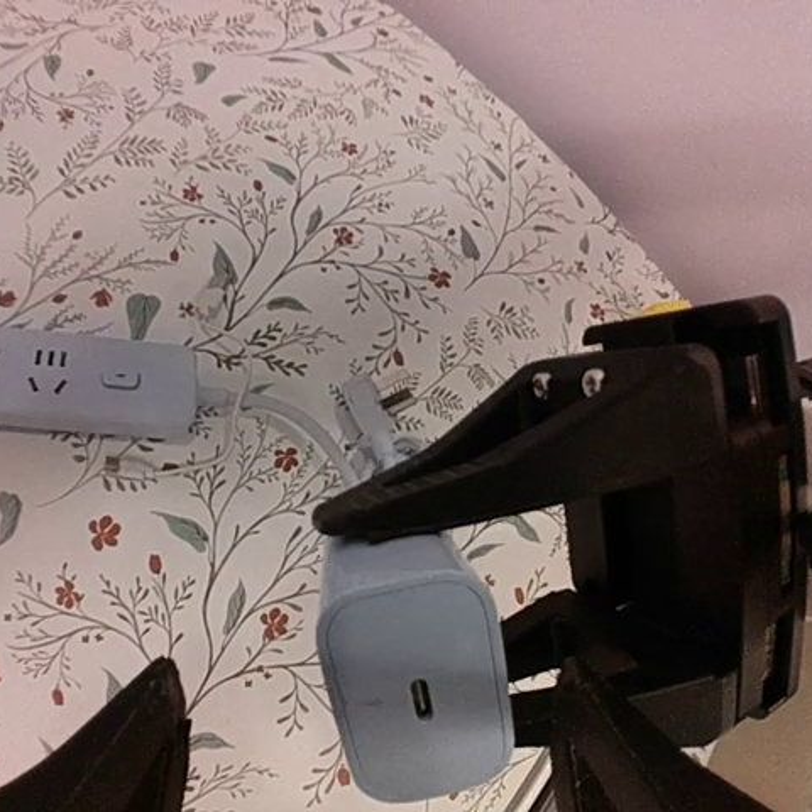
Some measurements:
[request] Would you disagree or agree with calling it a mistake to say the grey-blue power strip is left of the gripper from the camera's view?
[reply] disagree
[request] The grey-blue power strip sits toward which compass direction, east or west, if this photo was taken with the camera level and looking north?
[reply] west
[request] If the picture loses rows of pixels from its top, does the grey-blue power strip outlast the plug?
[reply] no
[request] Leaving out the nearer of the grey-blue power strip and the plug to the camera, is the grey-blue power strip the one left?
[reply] yes
